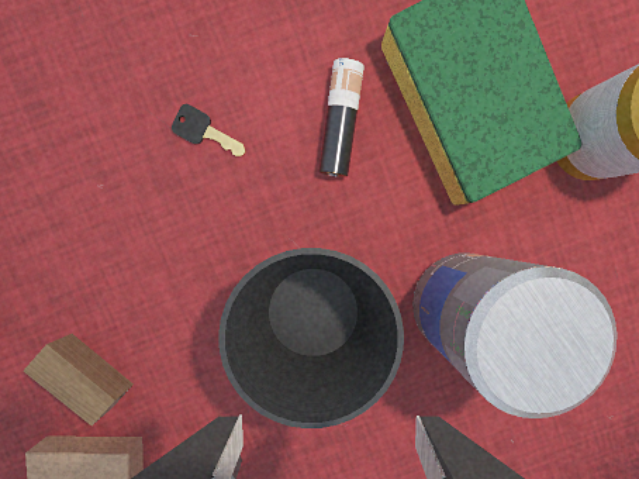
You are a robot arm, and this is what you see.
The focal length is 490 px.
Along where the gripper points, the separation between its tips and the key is 6.6 in.
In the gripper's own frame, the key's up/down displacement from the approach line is 4.6 in up.
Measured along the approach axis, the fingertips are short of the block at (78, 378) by 5.3 in.
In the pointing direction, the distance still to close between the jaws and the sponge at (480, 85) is 5.4 in.
